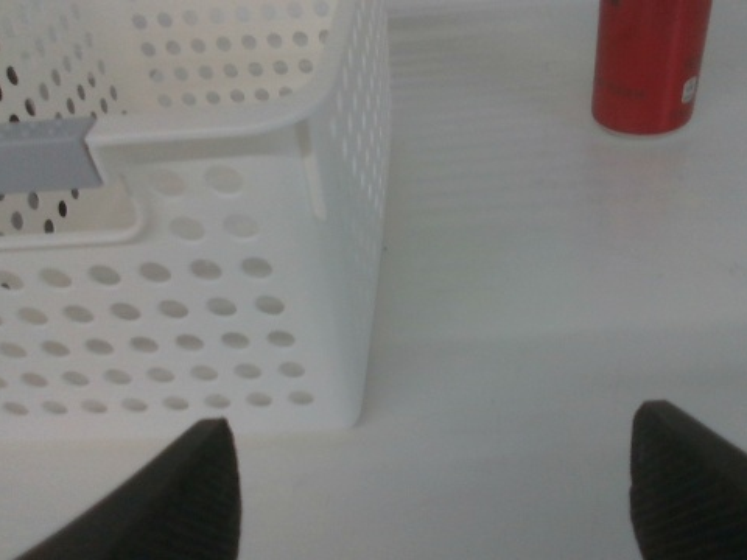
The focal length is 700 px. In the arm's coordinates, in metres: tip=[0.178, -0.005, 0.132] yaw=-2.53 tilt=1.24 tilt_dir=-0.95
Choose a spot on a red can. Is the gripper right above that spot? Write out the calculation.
Red can: at (651, 30)
Spot straight below the gripper: below the picture
Error right in the picture: about 0.115 m
Error up in the picture: about 0.279 m
Picture right, in the arm's axes = (cos(yaw), sin(yaw)) = (cos(-2.53), sin(-2.53)) = (-0.819, -0.574)
Picture up, in the arm's axes = (-sin(yaw), cos(yaw)) = (0.574, -0.819)
Move = error right * picture right + error up * picture up = 0.115 * (-0.819, -0.574) + 0.279 * (0.574, -0.819) = (0.066, -0.295) m
New position = tip + move = (0.178, -0.005) + (0.066, -0.295) = (0.244, -0.300) m
Distance to move = sqrt(0.066^2 + (-0.295)^2) = 0.302 m
Lined up (within 0.02 m)? 0.302 >= 0.02, so no
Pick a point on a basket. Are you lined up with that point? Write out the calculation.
Basket: at (156, 131)
Spot straight below the gripper: below the picture
Error right in the picture: about -0.062 m
Error up in the picture: about 0.077 m
Picture right, in the arm's axes = (cos(yaw), sin(yaw)) = (cos(-2.53), sin(-2.53)) = (-0.819, -0.574)
Picture up, in the arm's axes = (-sin(yaw), cos(yaw)) = (0.574, -0.819)
Move = error right * picture right + error up * picture up = -0.062 * (-0.819, -0.574) + 0.077 * (0.574, -0.819) = (0.095, -0.027) m
New position = tip + move = (0.178, -0.005) + (0.095, -0.027) = (0.273, -0.032) m
Distance to move = sqrt(0.095^2 + (-0.027)^2) = 0.099 m
Lined up (within 0.02 m)? 0.099 >= 0.02, so no
